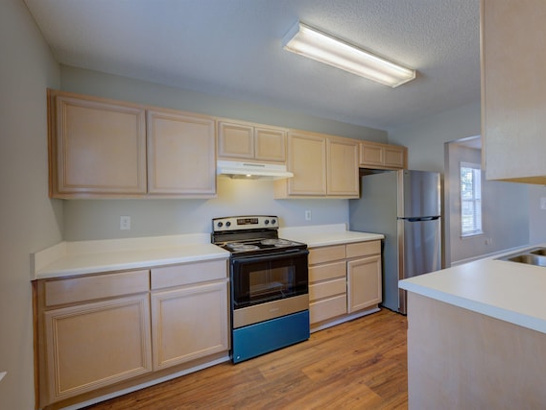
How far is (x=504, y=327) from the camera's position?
34.1 inches

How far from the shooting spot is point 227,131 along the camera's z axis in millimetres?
2338

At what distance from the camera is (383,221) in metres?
3.00

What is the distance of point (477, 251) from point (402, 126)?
8.43ft

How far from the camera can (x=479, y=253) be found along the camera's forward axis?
433 centimetres

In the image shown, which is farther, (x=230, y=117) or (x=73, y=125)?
(x=230, y=117)

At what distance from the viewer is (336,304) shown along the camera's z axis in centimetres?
262

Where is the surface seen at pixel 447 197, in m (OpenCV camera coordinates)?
(2.37, -0.11, 3.41)

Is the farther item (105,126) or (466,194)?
(466,194)

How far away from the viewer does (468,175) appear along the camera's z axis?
4.36m

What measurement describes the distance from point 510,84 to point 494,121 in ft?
0.42

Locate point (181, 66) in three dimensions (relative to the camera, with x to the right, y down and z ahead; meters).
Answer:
(-0.76, -1.15, 2.09)

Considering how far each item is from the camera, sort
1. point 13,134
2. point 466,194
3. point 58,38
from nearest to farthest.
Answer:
point 13,134, point 58,38, point 466,194

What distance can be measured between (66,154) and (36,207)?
0.44 metres

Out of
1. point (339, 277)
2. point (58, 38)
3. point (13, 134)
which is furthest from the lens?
point (339, 277)

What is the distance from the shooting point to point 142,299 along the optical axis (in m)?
1.73

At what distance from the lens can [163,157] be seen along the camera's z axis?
2.08 metres

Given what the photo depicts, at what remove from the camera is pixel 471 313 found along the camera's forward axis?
0.95 metres

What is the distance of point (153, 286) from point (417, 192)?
9.27 ft

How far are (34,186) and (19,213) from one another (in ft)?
0.84

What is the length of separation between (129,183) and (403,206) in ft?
8.87

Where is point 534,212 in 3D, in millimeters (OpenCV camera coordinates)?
(2615, 75, 2512)

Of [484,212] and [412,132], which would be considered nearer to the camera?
[412,132]
